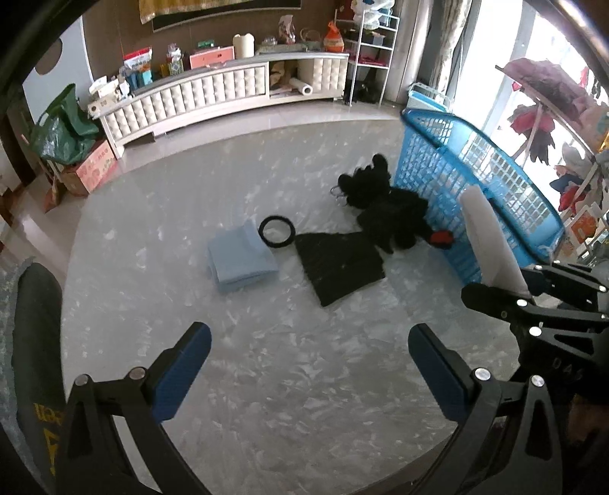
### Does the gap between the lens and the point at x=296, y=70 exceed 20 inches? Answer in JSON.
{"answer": true}

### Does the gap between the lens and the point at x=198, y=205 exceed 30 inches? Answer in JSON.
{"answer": false}

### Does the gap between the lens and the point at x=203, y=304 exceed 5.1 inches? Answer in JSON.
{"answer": true}

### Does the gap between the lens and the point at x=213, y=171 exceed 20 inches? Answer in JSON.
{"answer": false}

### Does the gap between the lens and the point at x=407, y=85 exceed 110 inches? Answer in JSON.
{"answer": false}

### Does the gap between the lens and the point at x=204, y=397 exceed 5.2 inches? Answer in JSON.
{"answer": true}

